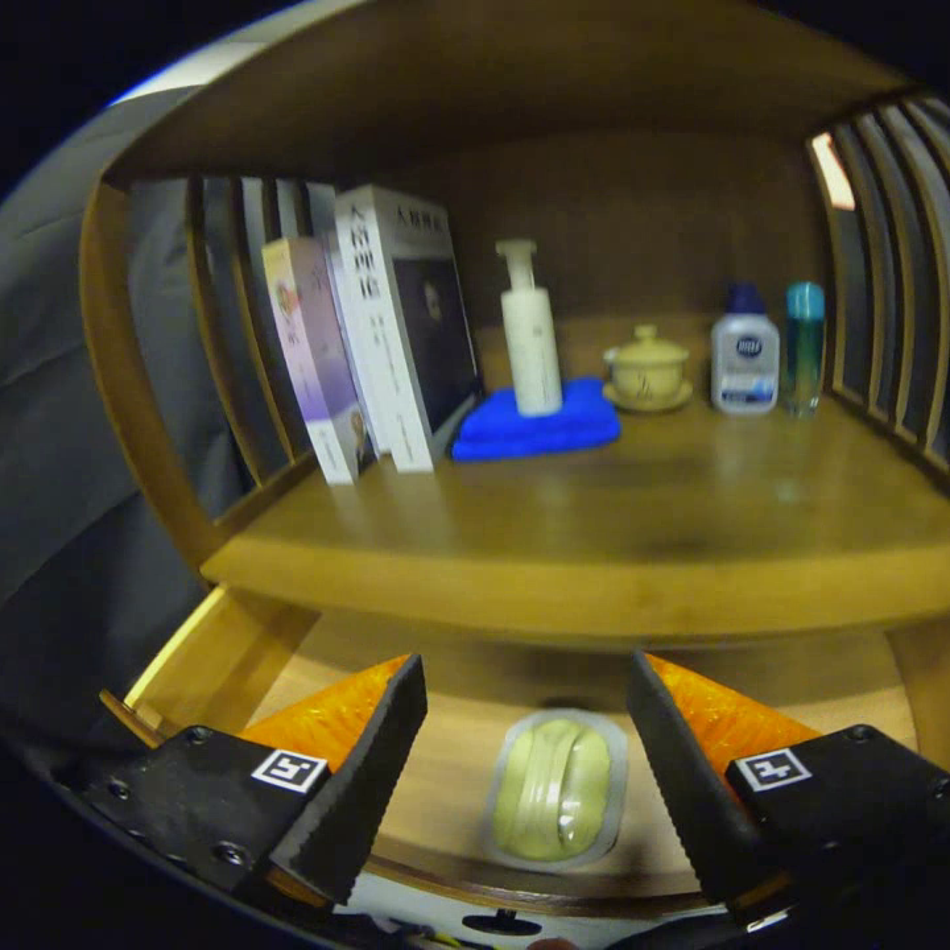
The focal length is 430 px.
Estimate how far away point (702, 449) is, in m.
0.31
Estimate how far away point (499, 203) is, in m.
0.36
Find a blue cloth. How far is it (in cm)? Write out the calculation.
Pixel: (499, 433)
Endpoints: (459, 430), (614, 409)
Size in pixels = √((614 − 459)² + (430 − 409)²) = 156 px
Actual size ≈ 12.7 cm
Distance = focal length × actual size ÷ size in pixels = 430 × 12.7 ÷ 156 = 35.0 cm
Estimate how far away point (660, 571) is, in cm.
20.0
